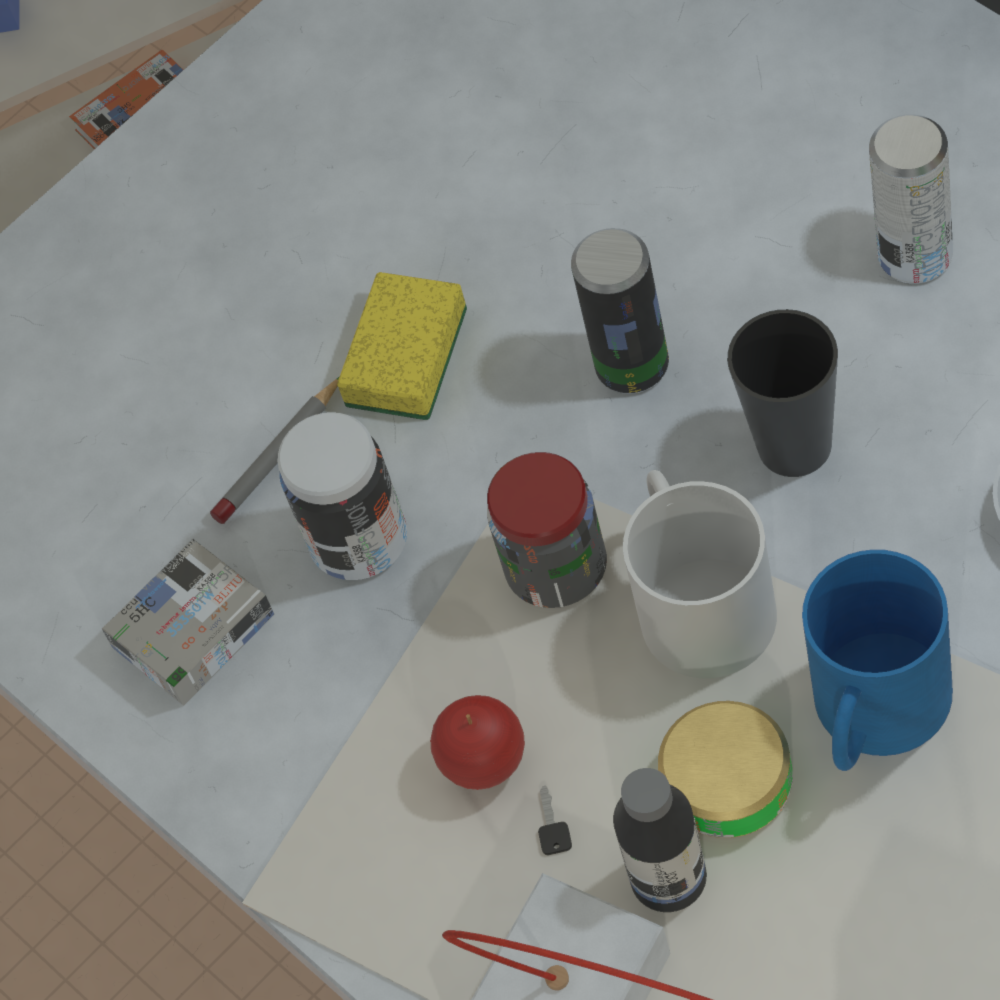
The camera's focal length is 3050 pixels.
Say the depth of the cup seen at (787, 370). Give it in m. A rough figure will do. About 2.1 m.
Quick one: depth of the bottle seen at (659, 842), in m? A rough figure will do. About 1.9 m.
Does the marker seen at (267, 458) sit beyond the 5 m mark from the camera? Yes or no? No.
What is the true 3D distance from the marker seen at (267, 458) to the cup seen at (787, 370), in m? A rough figure will do. About 0.4 m.
How far is the can seen at (728, 767) from me, looking through this camera, in m? A rough figure will do. About 1.9 m.
Camera distance of the point at (949, 706), in m? A rough figure will do. About 2.0 m.
Is the point at (693, 728) nearer to the camera than the point at (950, 6), or the other way round? The point at (693, 728).
